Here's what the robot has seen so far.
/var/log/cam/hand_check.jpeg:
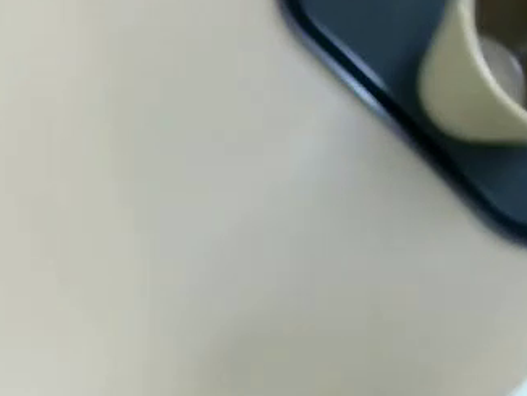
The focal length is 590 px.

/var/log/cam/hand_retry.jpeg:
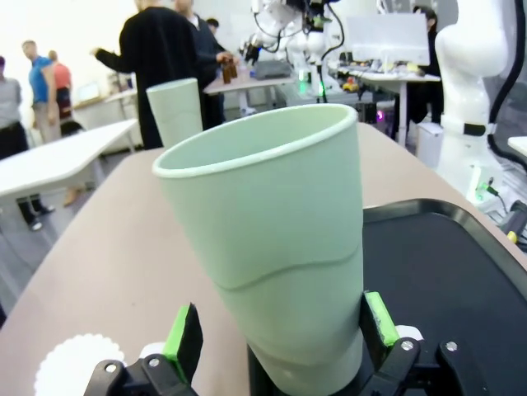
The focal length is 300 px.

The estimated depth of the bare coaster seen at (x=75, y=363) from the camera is 20.0 cm.
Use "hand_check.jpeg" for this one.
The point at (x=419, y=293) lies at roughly 33.4 cm from the camera.
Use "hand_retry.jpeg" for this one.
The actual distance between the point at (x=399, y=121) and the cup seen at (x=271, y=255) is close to 229.5 cm.
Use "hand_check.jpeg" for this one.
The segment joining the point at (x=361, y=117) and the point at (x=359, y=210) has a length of 5.4 cm.
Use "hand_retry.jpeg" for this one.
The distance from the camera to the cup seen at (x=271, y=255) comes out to 9.5 cm.
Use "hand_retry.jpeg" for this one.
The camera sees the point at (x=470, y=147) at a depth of 52.4 cm.
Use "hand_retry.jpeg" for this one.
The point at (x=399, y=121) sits 204.7 cm from the camera.
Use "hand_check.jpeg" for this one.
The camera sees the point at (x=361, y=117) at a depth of 33.3 cm.
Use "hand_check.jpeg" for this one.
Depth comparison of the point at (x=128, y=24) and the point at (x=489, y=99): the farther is the point at (x=128, y=24).
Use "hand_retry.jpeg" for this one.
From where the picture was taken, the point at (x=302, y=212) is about 8.8 cm away.
